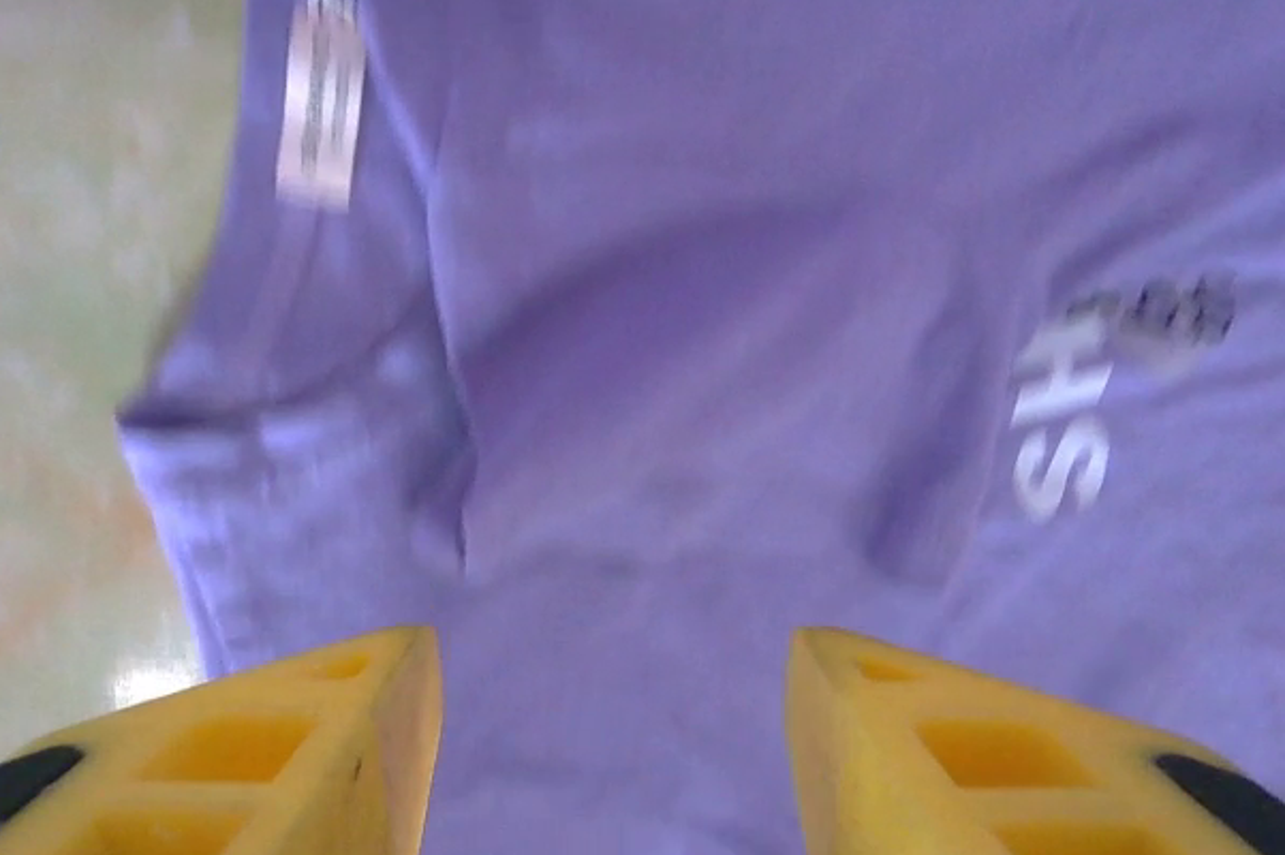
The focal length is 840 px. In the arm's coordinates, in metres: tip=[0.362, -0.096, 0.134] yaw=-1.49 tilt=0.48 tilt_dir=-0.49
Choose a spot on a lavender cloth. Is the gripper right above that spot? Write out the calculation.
Lavender cloth: pixel (678, 353)
Where the gripper would land: (485, 419)
Offset right in the picture: about 0.050 m
Offset up in the picture: about 0.016 m
Picture right, in the arm's axes = (cos(yaw), sin(yaw)) = (cos(-1.49), sin(-1.49)) = (0.081, -0.997)
Picture up, in the arm's axes = (-sin(yaw), cos(yaw)) = (0.997, 0.081)
Move = offset right * picture right + offset up * picture up = 0.050 * (0.081, -0.997) + 0.016 * (0.997, 0.081) = (0.020, -0.049) m
Goal = tip + move = (0.362, -0.096) + (0.020, -0.049) = (0.382, -0.145) m
Length of the move = sqrt(0.020^2 + (-0.049)^2) = 0.053 m
Lined up (within 0.02 m)? 0.053 >= 0.02, so no
